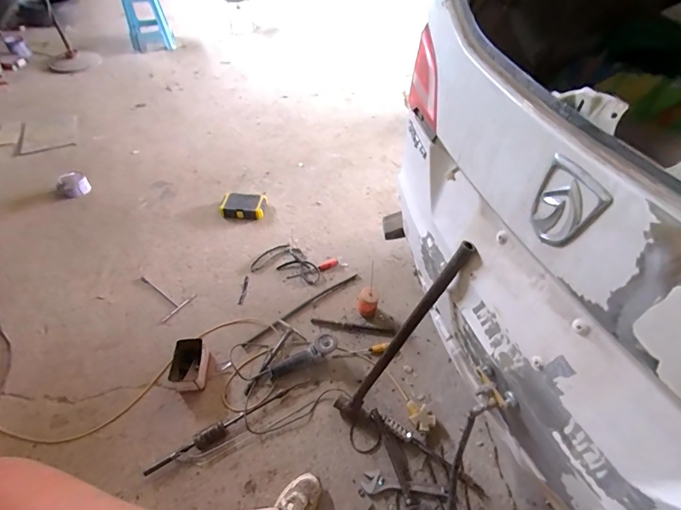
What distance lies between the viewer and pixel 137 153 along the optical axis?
2.50m

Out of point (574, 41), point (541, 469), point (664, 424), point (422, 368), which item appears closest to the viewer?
point (664, 424)

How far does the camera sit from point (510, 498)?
124.3 centimetres

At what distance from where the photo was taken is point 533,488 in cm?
128.1

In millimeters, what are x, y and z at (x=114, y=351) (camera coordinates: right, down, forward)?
(-961, 409, 1584)

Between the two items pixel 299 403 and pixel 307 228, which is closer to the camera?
pixel 299 403

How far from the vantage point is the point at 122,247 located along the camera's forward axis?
6.543 ft

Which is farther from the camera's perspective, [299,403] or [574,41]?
[299,403]

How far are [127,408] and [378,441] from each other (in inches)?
37.32

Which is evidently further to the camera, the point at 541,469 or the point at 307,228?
the point at 307,228

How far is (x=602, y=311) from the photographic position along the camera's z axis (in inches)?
20.56

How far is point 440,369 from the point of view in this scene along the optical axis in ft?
5.09

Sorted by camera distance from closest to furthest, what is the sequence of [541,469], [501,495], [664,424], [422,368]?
[664,424] < [541,469] < [501,495] < [422,368]

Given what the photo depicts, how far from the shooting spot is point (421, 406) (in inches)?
54.70

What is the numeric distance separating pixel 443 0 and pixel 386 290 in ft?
4.01

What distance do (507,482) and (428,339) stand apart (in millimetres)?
575

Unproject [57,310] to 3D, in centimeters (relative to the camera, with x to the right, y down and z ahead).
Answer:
(-132.2, 25.8, 174.2)

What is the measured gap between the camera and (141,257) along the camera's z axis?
1928mm

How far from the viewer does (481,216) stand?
83.3cm

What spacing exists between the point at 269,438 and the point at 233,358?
1.174ft

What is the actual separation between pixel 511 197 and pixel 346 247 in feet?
4.50

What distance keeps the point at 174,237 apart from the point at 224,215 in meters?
0.30

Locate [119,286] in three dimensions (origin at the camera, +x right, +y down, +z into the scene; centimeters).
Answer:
(-105.0, 15.1, 177.1)
